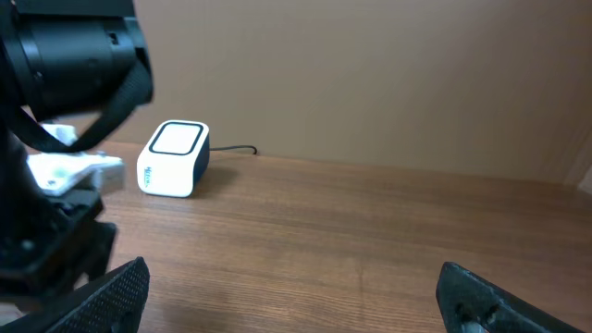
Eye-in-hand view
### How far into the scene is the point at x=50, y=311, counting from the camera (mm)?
62 mm

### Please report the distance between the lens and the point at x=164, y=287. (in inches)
12.3 in

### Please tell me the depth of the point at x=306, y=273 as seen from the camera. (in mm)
347 mm

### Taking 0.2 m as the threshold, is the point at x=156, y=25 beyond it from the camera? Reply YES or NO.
YES

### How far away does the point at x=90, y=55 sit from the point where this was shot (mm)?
133 mm

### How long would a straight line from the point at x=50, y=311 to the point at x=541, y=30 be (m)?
0.696 m

